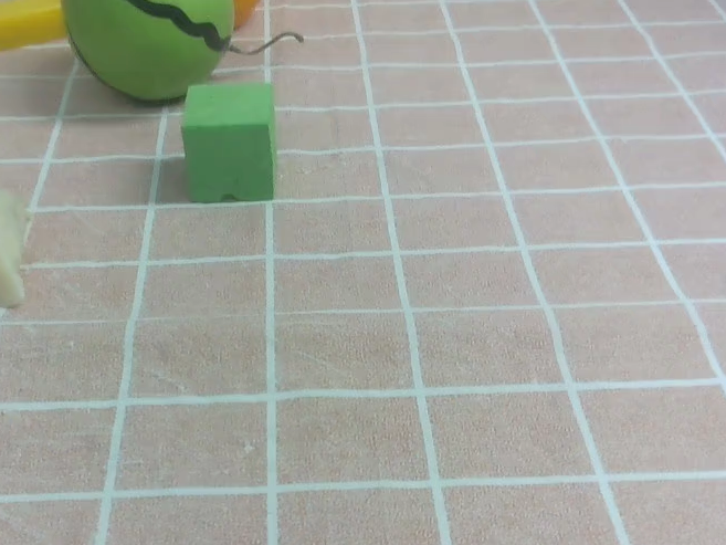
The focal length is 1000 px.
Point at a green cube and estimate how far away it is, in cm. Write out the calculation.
Position in the image: (230, 121)
Opposite edges: (228, 83), (228, 200)
Size in pixels = 200 - 83 = 117 px
True size ~ 4.5 cm
Depth = focal length * true size / size in pixels = 1000 * 4.5 / 117 = 38.5 cm
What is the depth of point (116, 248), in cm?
38.5
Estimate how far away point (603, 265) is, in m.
0.365
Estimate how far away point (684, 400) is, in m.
0.312
